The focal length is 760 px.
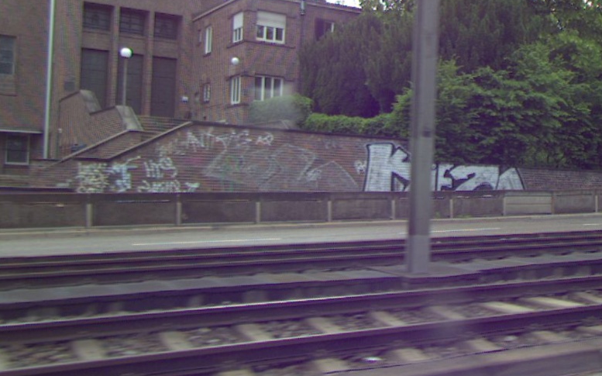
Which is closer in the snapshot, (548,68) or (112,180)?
(112,180)

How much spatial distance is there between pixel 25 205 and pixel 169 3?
93.0 ft

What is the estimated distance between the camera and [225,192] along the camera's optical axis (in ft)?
66.1

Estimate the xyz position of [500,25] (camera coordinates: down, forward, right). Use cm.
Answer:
(-575, 2744, 738)

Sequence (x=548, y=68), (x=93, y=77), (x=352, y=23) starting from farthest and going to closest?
1. (x=93, y=77)
2. (x=352, y=23)
3. (x=548, y=68)

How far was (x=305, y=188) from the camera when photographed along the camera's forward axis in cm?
2112

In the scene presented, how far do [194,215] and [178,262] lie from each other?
11016mm

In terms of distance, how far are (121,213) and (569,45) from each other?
19365mm

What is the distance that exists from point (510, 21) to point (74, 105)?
20966 mm

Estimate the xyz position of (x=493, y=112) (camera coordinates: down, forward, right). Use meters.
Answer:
(-2.54, 26.15, 6.76)

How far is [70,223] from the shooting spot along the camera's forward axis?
18.3 meters

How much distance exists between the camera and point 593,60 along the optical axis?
28.7m

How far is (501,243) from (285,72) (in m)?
28.6

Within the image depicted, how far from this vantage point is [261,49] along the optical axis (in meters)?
37.9

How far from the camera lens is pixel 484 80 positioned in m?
26.6

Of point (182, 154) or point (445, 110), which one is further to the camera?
point (445, 110)

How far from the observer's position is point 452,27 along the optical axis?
27254 millimetres

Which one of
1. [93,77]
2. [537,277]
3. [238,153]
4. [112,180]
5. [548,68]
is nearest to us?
[537,277]

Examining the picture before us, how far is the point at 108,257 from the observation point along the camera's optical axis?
10.0 m

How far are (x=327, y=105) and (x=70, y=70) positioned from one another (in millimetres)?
15655

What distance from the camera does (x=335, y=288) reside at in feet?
26.9

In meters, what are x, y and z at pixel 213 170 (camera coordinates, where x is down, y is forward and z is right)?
(-0.48, 21.90, -2.42)

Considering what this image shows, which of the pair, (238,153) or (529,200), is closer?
(238,153)
